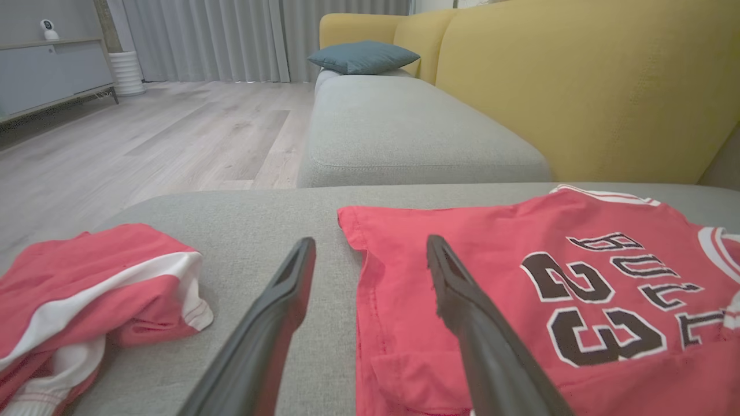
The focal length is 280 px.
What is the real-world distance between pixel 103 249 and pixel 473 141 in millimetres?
638

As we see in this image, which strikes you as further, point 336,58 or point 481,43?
point 336,58

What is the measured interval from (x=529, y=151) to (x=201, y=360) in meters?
0.708

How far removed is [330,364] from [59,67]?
280.7 centimetres

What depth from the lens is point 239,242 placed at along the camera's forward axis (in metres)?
0.282

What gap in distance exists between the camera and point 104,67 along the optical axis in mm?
2151

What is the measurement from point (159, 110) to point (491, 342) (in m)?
2.801

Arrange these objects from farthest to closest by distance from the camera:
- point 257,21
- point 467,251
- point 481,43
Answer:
point 257,21, point 481,43, point 467,251

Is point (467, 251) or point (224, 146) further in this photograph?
point (224, 146)

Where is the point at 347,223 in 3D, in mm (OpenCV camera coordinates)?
(-21, 3, 274)

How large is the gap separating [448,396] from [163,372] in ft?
0.578

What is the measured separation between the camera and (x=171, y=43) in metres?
3.009

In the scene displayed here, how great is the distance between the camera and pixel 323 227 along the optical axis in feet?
1.000

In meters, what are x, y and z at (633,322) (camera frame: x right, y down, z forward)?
(0.194, 0.075, 0.199)

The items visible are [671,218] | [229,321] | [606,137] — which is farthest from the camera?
[606,137]

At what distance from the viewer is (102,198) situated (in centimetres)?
105.1

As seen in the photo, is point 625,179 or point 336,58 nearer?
point 625,179

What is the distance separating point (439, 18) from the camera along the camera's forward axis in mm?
1439

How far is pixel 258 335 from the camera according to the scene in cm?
6.7

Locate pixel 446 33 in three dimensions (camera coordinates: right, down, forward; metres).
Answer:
(0.368, -0.906, 1.342)

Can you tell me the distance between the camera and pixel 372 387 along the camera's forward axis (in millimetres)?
164

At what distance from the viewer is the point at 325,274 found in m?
0.244

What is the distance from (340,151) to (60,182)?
1.388 m
